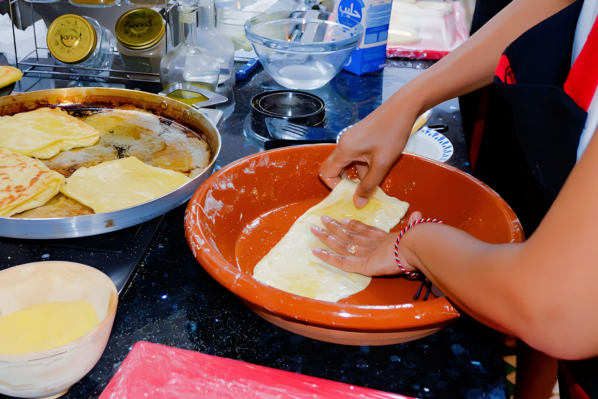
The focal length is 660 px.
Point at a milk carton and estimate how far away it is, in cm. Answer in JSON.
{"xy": [366, 5], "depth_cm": 116.0}
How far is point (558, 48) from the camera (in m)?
0.788
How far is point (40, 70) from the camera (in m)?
1.273
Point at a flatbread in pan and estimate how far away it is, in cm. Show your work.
Location: (120, 184)
Edge pixels: (61, 189), (188, 178)
Span in pixels = sqrt((188 - 61)^2 + (189 - 178)^2) = 127 px
True span ≈ 16.4 cm
Depth = focal length * true span / span in pixels = 660 * 16.4 / 127 = 85.2 cm
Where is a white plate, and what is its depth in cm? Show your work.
Location: (425, 145)
Edge pixels: (340, 131), (451, 149)
Span in pixels = sqrt((451 - 340)^2 + (149 - 131)^2) = 112 px
True span ≈ 16.1 cm
Depth = focal length * true span / span in pixels = 660 * 16.1 / 112 = 94.9 cm
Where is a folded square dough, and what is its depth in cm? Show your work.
Location: (301, 243)
Edge pixels: (276, 288), (385, 195)
Span in pixels = sqrt((385 - 276)^2 + (288 - 195)^2) = 143 px
True span ≈ 15.9 cm
Depth = focal length * true span / span in pixels = 660 * 15.9 / 143 = 73.4 cm
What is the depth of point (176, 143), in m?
0.974
